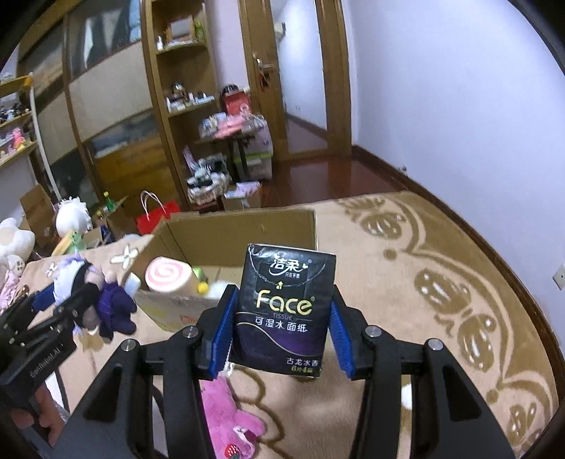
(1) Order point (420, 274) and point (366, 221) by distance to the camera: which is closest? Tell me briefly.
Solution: Point (420, 274) is nearer the lens.
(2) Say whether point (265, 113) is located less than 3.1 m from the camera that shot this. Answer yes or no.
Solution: Yes.
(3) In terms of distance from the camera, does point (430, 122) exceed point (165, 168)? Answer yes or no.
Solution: No.
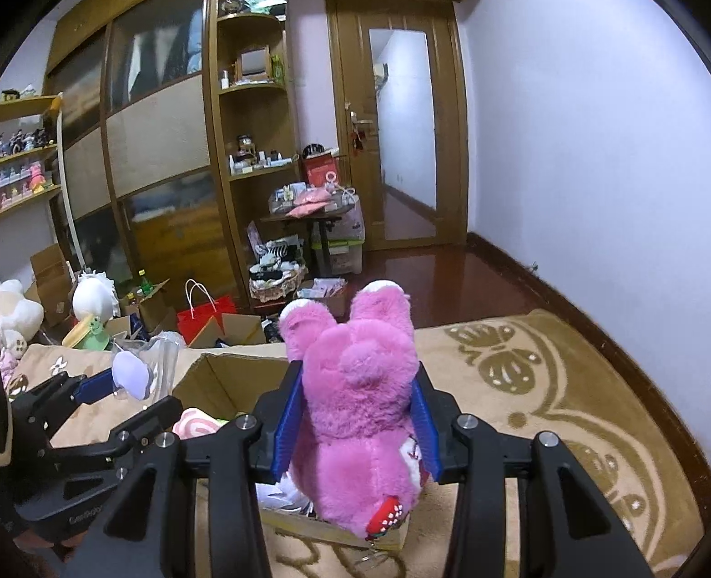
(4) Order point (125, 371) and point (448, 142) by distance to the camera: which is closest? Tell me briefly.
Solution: Point (125, 371) is nearer the lens.
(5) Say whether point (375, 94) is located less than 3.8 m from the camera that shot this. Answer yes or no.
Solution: Yes.
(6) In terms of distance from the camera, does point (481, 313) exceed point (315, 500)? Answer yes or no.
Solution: Yes.
